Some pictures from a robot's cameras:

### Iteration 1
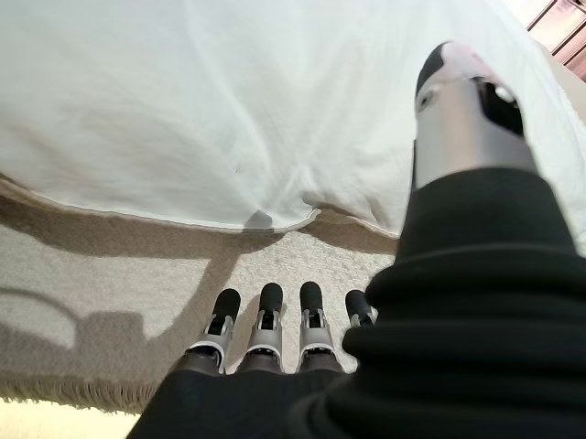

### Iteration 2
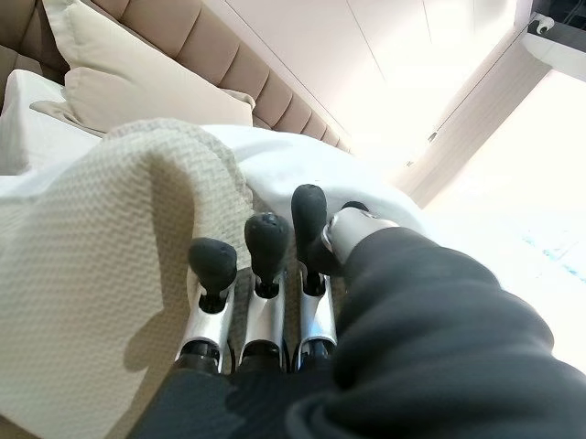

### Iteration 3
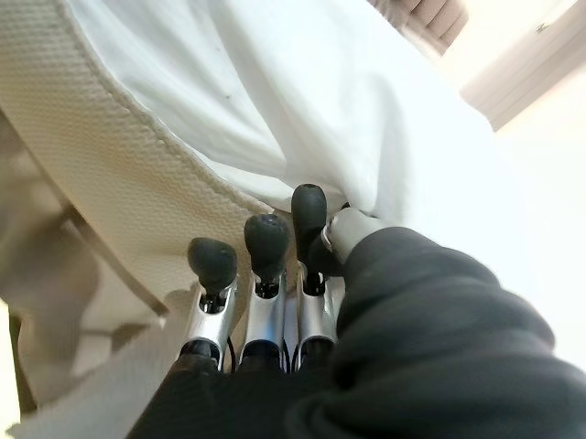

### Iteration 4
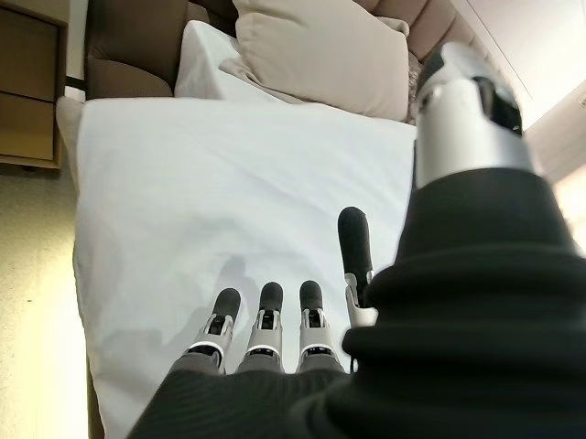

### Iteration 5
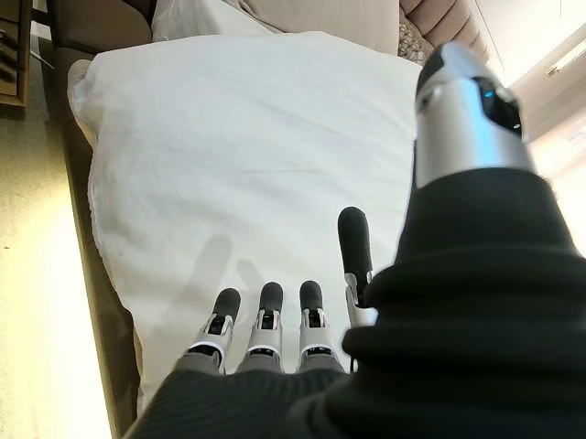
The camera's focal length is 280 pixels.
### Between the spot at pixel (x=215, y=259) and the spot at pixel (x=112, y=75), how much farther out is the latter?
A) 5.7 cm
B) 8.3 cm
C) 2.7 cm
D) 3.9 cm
B

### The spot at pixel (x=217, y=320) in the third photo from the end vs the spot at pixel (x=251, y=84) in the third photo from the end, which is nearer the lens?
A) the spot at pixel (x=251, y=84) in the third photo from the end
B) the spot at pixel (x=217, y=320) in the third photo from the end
B

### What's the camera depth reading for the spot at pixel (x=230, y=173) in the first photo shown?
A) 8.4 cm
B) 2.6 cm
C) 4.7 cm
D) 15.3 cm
D

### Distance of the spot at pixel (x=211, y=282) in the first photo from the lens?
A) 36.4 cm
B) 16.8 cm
B

